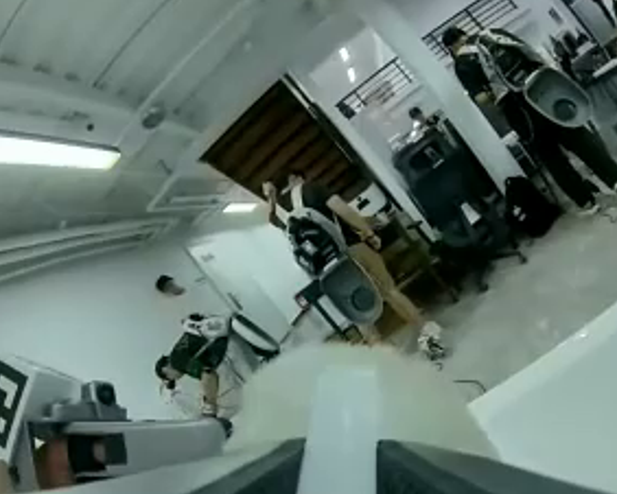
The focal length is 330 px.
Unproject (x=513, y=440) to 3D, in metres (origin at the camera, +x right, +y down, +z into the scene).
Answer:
(0.337, 0.322, 0.434)

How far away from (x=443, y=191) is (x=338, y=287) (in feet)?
3.35

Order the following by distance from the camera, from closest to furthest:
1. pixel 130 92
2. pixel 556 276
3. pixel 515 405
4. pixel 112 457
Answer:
pixel 112 457 → pixel 515 405 → pixel 556 276 → pixel 130 92

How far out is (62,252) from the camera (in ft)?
8.81

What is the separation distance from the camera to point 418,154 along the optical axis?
2.19m

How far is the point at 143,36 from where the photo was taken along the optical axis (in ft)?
6.40

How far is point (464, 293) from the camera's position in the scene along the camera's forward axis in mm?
2409

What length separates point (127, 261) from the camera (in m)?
3.51

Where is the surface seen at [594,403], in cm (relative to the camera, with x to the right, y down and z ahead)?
(47.5, 25.8, 39.8)

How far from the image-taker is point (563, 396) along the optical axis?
1.394 feet

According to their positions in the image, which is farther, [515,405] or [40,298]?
[40,298]

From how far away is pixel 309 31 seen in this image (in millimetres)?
2828

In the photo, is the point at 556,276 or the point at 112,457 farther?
the point at 556,276

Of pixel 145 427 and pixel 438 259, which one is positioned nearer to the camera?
pixel 145 427

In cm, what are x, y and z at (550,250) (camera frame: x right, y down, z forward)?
(169.4, -0.2, 197.1)

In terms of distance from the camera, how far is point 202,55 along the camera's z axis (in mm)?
2507

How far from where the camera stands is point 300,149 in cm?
415.7

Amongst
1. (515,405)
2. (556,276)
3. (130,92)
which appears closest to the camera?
(515,405)

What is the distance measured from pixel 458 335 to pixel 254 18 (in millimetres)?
2921

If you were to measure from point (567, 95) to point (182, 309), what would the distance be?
162.88 inches

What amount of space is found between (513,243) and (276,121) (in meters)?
2.86

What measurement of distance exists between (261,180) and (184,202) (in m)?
0.99

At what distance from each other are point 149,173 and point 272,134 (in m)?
1.46
